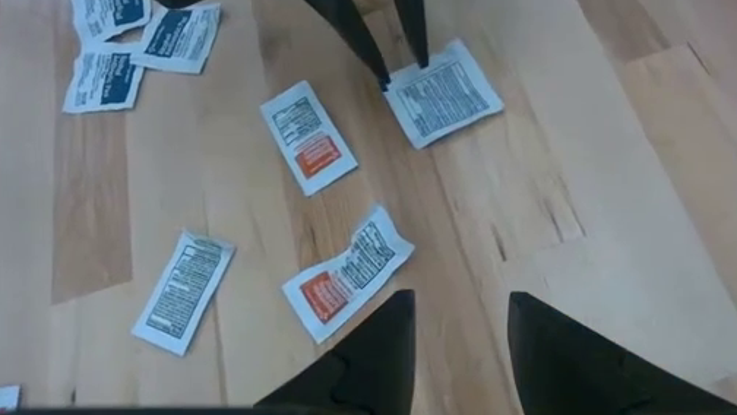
(1) Should a rope on the blue-printed packet at (180,31) be pulled rightwards to centre it in the frame?
Solution: yes
(2) Which way would a fan aimed from the crinkled white printed packet at (440,95) at the blue-printed packet at (180,31) push the air, right or left as seen by the camera?
Solution: left
